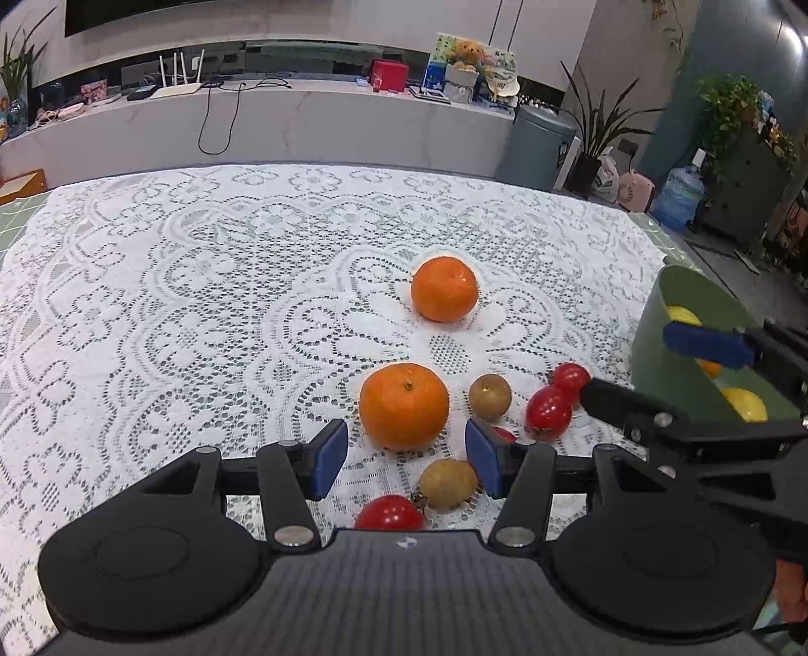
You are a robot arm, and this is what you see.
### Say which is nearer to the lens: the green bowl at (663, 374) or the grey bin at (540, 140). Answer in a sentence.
Of the green bowl at (663, 374) and the grey bin at (540, 140), the shallower in depth is the green bowl.

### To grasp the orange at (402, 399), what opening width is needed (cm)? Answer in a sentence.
The physical width of the orange at (402, 399) comes out to 4.6 cm.

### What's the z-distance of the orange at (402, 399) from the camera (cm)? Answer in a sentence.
In this image, the depth of the orange at (402, 399) is roughly 18.2 cm.

